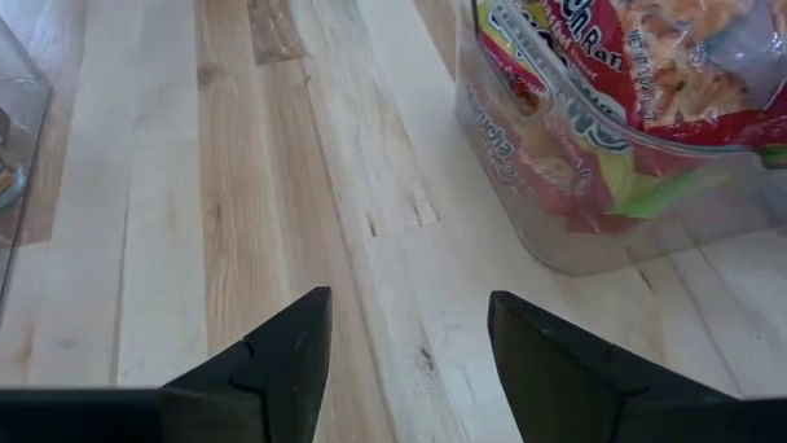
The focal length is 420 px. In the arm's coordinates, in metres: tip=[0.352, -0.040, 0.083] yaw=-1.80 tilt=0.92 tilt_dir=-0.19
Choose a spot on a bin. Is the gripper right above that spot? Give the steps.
Bin: at (702, 181)
Going straight down, the gripper lands at: (407, 390)
Offset right in the image ≈ 0.113 m
Offset up in the image ≈ 0.059 m
Image right, in the arm's axes = (cos(yaw), sin(yaw)) = (cos(-1.80), sin(-1.80)) = (-0.227, -0.974)
Image up, in the arm's axes = (-sin(yaw), cos(yaw)) = (0.974, -0.227)
Move = offset right · image right + offset up · image up = 0.113 · (-0.227, -0.974) + 0.059 · (0.974, -0.227) = (0.032, -0.123) m
Goal = tip + move = (0.352, -0.040) + (0.032, -0.123) = (0.384, -0.163) m
Distance to move = √(0.032² + (-0.123)²) = 0.127 m
Lined up (within 0.02 m)? 0.127 ≥ 0.02, so no
